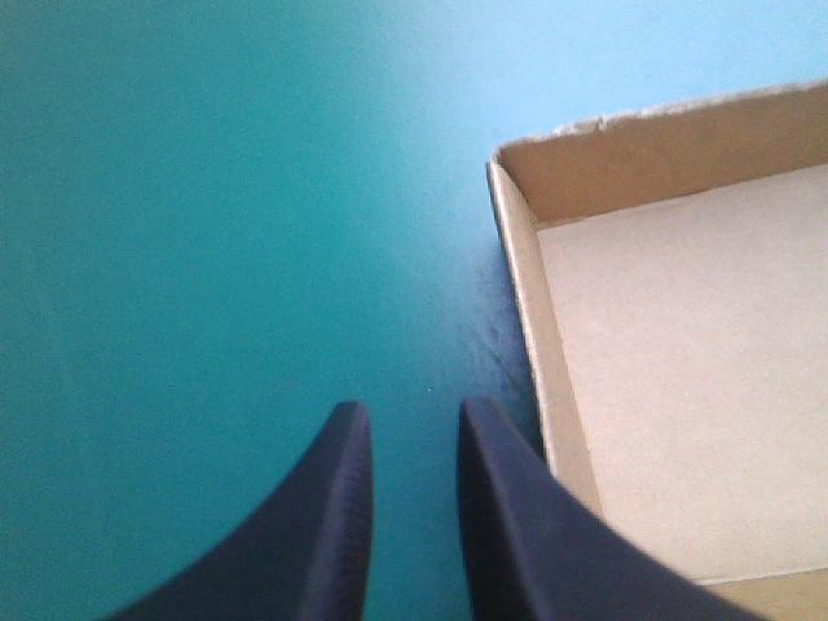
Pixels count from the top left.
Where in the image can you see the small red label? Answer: no small red label in this image
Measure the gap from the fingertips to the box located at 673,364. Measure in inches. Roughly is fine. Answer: 9 inches
